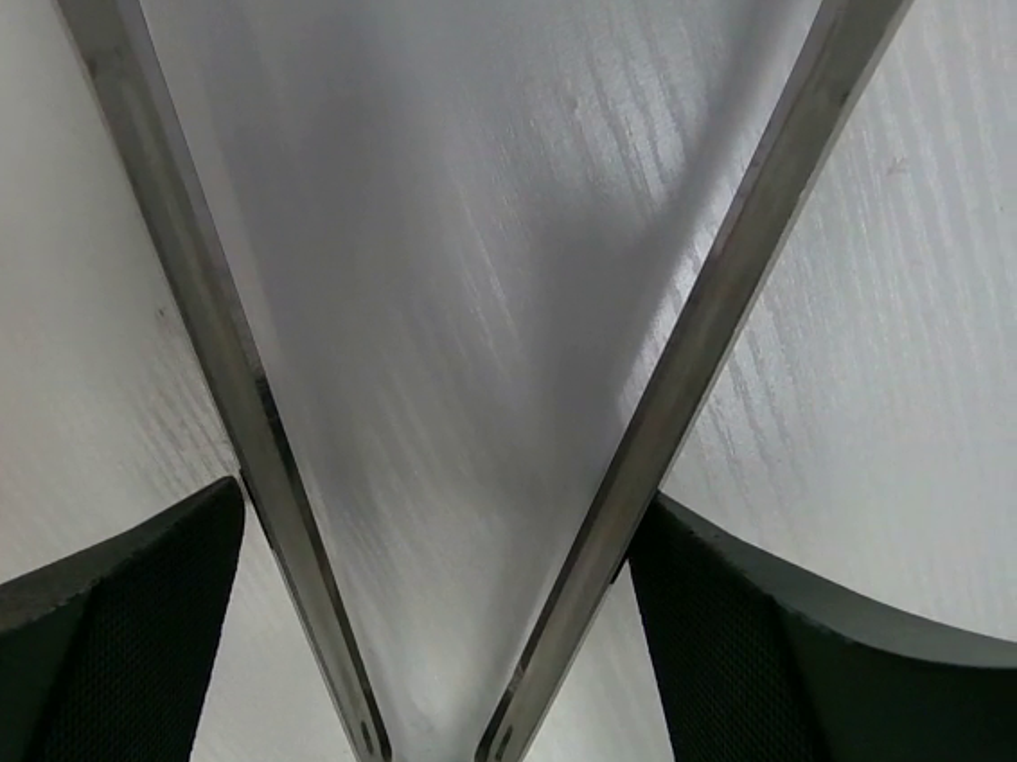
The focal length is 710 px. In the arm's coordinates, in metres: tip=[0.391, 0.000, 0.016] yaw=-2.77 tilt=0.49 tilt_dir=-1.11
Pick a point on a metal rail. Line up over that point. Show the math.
Metal rail: at (859, 13)
Going straight down, the gripper lands at: (432, 492)
Gap right in the image ~ 0.069 m
Gap up in the image ~ 0.090 m
Image right, in the arm's axes = (cos(yaw), sin(yaw)) = (cos(-2.77), sin(-2.77)) = (-0.932, -0.363)
Image up, in the arm's axes = (-sin(yaw), cos(yaw)) = (0.363, -0.932)
Move = gap right * image right + gap up * image up = 0.069 * (-0.932, -0.363) + 0.090 * (0.363, -0.932) = (-0.032, -0.109) m
Goal = tip + move = (0.391, 0.000) + (-0.032, -0.109) = (0.359, -0.109) m
Length of the move = sqrt((-0.032)**2 + (-0.109)**2) = 0.114 m
Already lined up (within 0.02 m)? 0.114 >= 0.02, so no
